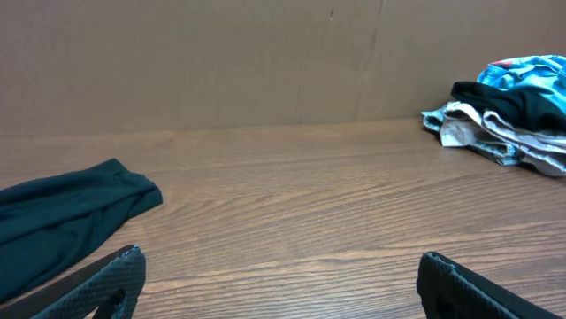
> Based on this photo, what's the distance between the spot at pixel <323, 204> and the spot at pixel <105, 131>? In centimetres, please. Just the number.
45.1
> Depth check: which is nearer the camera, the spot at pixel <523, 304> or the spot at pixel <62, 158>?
spot at pixel <523, 304>
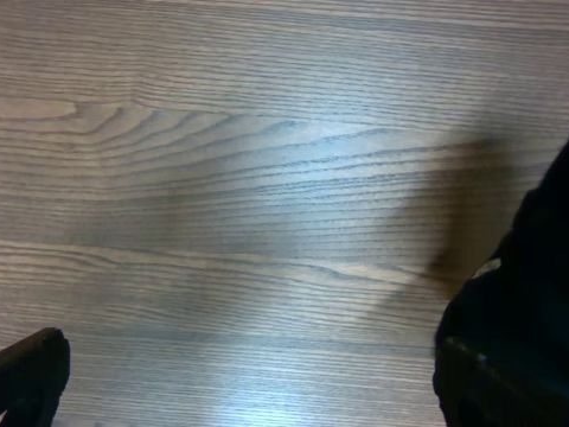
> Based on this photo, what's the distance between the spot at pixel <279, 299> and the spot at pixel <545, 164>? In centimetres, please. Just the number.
26.8
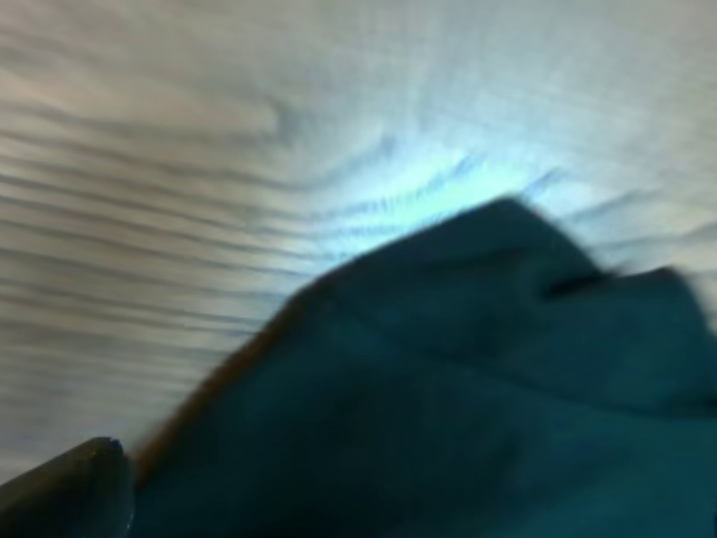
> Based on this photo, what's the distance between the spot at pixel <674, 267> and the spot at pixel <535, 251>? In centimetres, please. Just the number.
5.9
